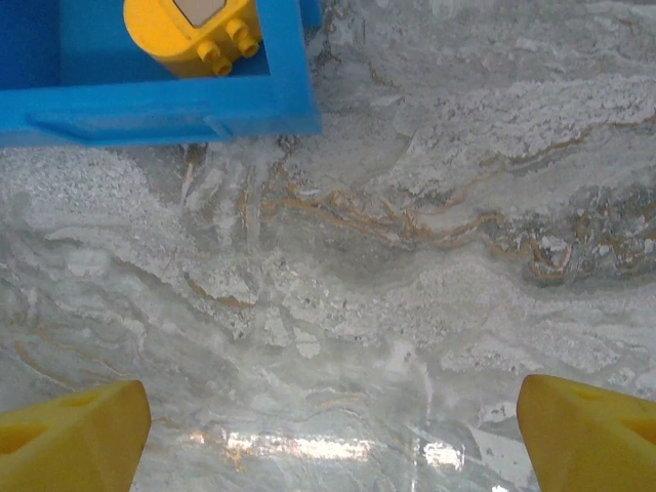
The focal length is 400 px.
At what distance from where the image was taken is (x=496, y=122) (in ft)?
0.627

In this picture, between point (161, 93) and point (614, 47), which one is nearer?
point (161, 93)

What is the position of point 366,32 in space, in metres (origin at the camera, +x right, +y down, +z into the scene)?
(0.018, -0.106, 0.196)

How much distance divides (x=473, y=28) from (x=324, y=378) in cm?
18.7

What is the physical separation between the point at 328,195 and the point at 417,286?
63 mm

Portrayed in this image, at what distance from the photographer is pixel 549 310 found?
7.48 inches

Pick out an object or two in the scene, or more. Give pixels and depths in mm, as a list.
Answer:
- orange-yellow lego (201, 36): 168 mm

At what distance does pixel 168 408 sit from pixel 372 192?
0.154 metres

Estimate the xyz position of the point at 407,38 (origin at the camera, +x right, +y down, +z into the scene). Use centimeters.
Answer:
(3.8, -10.2, 19.4)

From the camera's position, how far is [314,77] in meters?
0.199

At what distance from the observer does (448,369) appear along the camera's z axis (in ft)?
0.640

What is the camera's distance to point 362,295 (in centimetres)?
19.9

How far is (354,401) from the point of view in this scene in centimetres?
20.0

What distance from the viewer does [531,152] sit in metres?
0.190

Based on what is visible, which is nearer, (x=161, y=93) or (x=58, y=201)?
(x=161, y=93)

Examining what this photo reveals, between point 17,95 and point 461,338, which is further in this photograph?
point 461,338

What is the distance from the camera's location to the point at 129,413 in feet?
0.283

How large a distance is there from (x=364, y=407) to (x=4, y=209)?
0.219 m
